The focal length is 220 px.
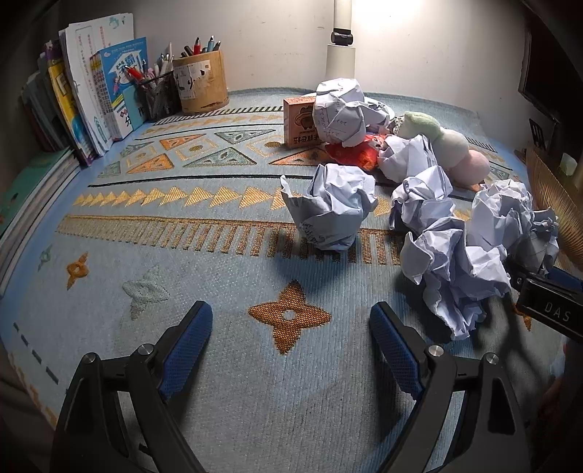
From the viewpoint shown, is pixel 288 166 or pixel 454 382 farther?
pixel 288 166

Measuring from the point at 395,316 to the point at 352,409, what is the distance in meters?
0.053

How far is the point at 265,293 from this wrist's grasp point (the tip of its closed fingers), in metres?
0.014

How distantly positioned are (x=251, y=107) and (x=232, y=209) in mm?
267

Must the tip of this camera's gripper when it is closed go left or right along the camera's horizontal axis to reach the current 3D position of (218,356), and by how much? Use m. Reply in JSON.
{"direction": "left", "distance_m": 0.038}

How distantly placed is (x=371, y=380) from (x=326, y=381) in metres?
0.024

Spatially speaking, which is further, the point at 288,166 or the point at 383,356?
the point at 288,166

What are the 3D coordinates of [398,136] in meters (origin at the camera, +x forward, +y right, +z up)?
(0.190, 0.112, 0.109)

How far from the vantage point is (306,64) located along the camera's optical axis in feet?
1.085

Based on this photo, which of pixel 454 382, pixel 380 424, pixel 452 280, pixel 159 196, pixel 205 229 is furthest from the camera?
pixel 159 196

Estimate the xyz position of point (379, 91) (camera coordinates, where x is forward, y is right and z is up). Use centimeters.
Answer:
(34.8, 18.3, 30.5)

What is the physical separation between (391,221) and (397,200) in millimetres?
16

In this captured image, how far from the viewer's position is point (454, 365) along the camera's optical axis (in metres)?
0.056

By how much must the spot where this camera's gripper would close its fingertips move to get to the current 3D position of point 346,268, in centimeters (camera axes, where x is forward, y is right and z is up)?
(0.9, 3.7, 1.8)

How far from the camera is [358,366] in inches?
3.99

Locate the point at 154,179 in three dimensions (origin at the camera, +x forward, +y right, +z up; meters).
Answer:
(0.217, -0.154, 0.073)

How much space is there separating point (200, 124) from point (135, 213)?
207mm

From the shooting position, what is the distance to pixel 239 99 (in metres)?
0.379

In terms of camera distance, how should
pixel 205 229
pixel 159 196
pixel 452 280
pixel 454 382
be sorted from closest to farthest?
pixel 454 382 → pixel 452 280 → pixel 205 229 → pixel 159 196

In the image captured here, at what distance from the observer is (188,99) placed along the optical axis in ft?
1.052

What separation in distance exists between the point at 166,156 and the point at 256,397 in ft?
0.941

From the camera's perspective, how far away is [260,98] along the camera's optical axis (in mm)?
376

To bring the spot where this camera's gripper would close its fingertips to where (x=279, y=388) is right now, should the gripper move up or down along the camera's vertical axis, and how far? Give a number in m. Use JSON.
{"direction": "down", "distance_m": 0.039}

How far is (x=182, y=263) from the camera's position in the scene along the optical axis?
0.476 ft

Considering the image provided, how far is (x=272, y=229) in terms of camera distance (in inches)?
6.37

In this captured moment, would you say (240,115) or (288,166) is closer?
(288,166)

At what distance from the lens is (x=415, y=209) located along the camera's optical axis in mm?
126
